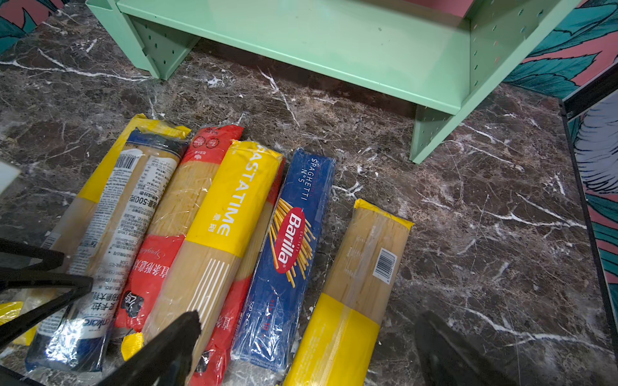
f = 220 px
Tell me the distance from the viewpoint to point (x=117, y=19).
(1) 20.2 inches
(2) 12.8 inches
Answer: (2)
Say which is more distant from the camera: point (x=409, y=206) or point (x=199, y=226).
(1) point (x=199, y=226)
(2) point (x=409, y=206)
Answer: (2)
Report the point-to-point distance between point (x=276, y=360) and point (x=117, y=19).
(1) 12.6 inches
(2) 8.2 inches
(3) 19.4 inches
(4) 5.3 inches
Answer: (3)
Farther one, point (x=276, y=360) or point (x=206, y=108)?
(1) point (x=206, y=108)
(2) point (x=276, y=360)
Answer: (1)
